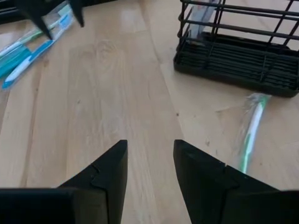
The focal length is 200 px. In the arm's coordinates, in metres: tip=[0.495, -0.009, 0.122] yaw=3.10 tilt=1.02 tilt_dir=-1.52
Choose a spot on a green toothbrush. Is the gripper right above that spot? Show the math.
Green toothbrush: pixel (251, 130)
Going straight down, the gripper lands at: (159, 200)
Error right in the image: about 0.109 m
Error up in the image: about 0.068 m
Image right, in the arm's axes = (cos(yaw), sin(yaw)) = (cos(3.10), sin(3.10)) = (-0.999, 0.042)
Image up, in the arm's axes = (-sin(yaw), cos(yaw)) = (-0.042, -0.999)
Move = error right * image right + error up * image up = 0.109 * (-0.999, 0.042) + 0.068 * (-0.042, -0.999) = (-0.112, -0.063) m
Target = tip + move = (0.495, -0.009) + (-0.112, -0.063) = (0.383, -0.072) m
Distance to move = sqrt((-0.112)^2 + (-0.063)^2) = 0.129 m
Lined up (within 0.02 m)? 0.129 >= 0.02, so no
